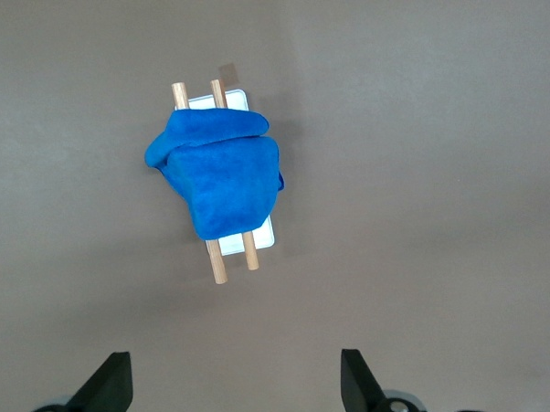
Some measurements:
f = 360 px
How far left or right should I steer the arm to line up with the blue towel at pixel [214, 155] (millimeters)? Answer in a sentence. Compared with the fingertips, the blue towel sits off to the side by 43 mm left.
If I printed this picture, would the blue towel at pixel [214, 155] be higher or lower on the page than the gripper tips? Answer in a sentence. The blue towel at pixel [214, 155] is higher in the picture.
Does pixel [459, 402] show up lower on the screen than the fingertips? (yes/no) Yes.
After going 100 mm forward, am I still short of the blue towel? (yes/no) yes
